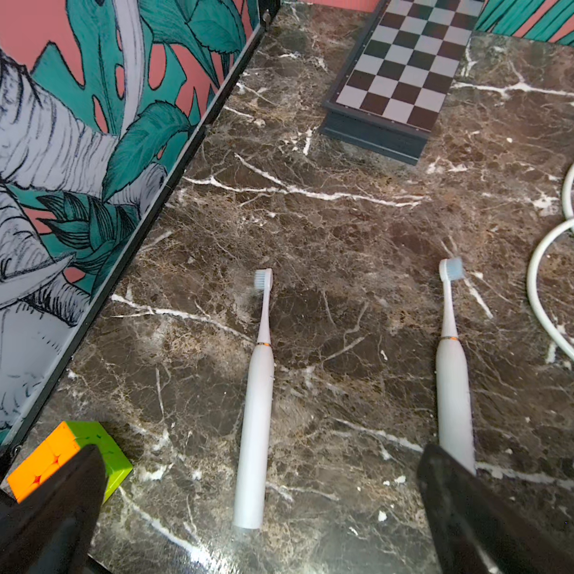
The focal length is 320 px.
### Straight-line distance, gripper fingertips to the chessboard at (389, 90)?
about 40.9 cm

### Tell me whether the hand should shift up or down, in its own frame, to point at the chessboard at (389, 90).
up

